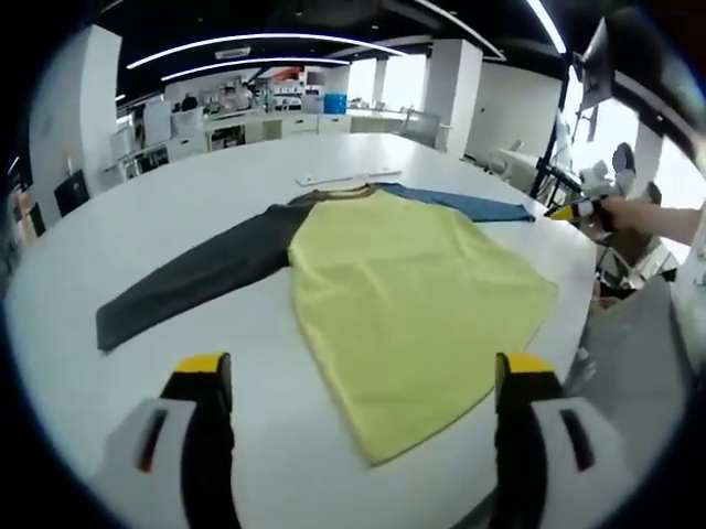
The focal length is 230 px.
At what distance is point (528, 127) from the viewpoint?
316.4 centimetres

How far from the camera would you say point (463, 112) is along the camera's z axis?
3.555m

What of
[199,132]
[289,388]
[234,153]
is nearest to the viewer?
[289,388]

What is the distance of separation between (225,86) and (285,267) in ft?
21.380

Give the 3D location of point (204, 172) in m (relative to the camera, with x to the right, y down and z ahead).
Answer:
(-0.493, -0.271, 0.568)

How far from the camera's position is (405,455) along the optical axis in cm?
13.0

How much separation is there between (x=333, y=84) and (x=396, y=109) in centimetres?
212.9

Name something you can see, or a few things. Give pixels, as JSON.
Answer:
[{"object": "table", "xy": [166, 186]}]

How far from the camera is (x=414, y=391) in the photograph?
174 millimetres

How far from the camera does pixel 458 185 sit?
1.959 ft

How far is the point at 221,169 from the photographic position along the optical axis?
581mm

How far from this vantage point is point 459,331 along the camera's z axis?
0.227 m

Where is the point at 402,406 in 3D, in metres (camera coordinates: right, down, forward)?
(0.033, 0.122, 0.164)

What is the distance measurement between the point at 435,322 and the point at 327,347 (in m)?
0.116

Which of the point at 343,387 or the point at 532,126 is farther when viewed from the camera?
the point at 532,126

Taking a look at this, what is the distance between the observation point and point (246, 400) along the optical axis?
5.99 inches

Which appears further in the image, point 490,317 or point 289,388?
point 490,317

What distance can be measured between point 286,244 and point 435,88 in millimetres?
4780
